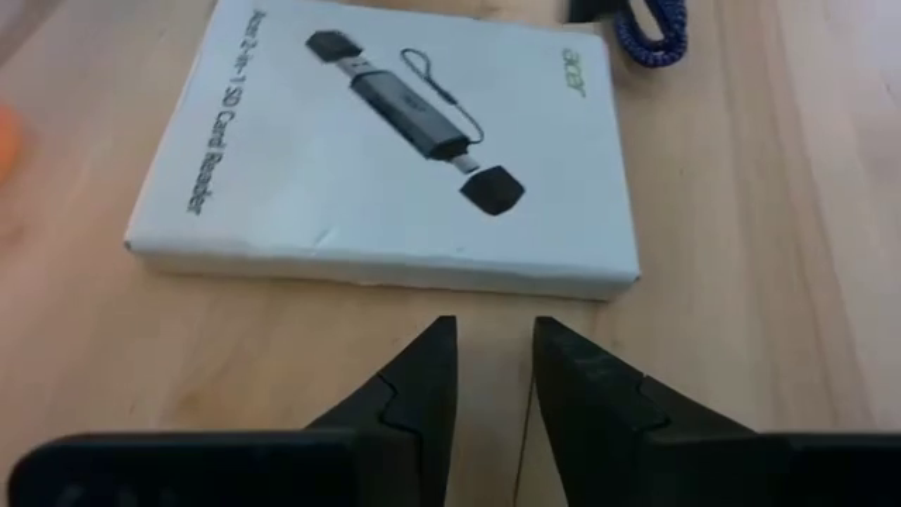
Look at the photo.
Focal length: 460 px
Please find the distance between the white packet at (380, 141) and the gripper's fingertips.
I estimate 5.5 centimeters.
